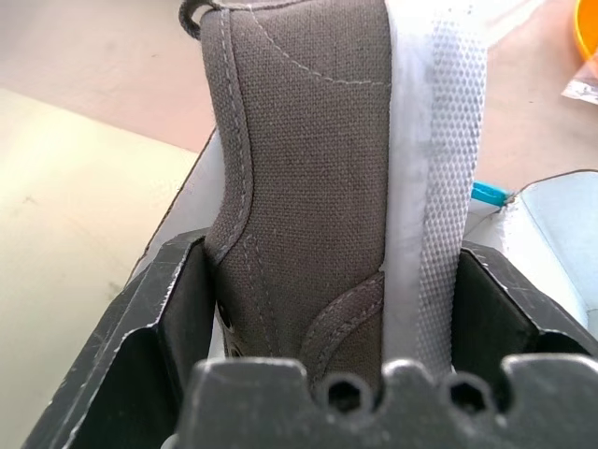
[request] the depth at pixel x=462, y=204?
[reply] Maybe 8 centimeters.
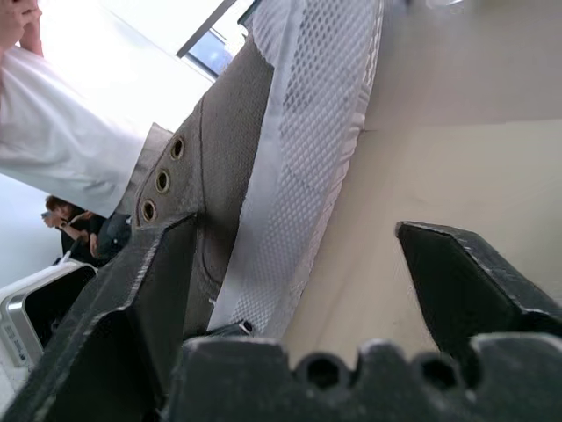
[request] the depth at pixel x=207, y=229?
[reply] Maybe 11 centimeters.
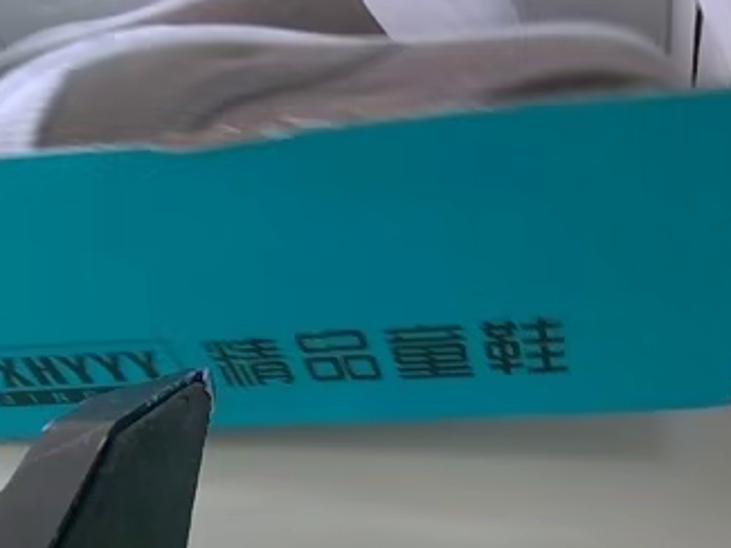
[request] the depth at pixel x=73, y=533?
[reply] Maybe 7 centimeters.
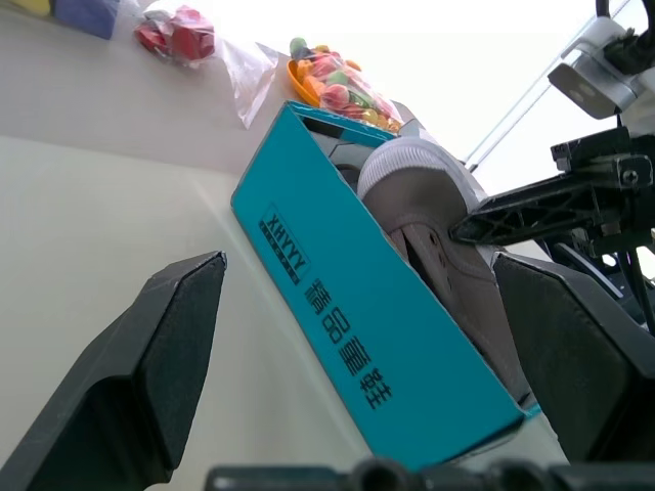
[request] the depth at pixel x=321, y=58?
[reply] Maybe 61 centimeters.
